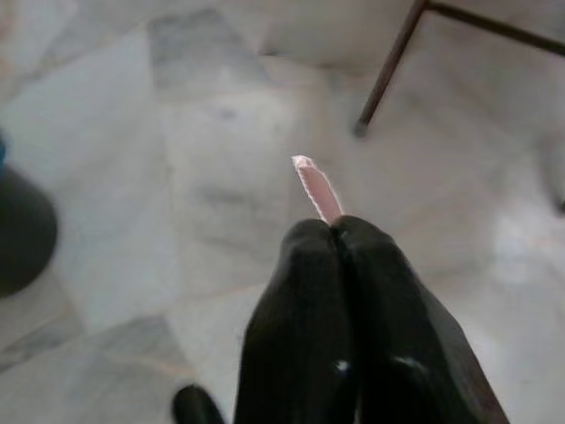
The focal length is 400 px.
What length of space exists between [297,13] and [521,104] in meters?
0.524

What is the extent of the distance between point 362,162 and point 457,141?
21.3 cm

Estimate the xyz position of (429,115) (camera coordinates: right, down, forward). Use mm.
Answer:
(308, -204, 845)

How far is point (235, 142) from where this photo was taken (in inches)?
31.12

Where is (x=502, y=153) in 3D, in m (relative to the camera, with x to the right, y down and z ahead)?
(0.463, -0.123, 0.841)

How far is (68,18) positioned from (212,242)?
1.908ft

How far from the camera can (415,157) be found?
822mm

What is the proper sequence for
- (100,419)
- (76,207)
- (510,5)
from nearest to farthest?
(100,419) < (76,207) < (510,5)

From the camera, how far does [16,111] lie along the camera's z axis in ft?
2.603

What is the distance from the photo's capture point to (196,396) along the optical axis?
0.640m

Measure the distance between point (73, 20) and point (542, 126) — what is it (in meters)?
1.028

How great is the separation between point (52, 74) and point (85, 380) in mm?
604

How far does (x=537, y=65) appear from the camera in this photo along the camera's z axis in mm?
883

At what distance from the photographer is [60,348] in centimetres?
66.2

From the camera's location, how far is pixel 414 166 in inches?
32.20

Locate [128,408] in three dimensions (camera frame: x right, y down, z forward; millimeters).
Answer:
(-253, 321, 637)

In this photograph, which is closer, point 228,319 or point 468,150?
point 228,319

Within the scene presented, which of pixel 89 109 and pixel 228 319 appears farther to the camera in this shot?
pixel 89 109

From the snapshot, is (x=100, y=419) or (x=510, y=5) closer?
(x=100, y=419)

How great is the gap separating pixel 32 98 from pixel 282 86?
0.510m

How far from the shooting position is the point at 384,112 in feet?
2.748

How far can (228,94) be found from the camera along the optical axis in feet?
2.675

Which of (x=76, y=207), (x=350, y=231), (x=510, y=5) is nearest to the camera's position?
(x=350, y=231)
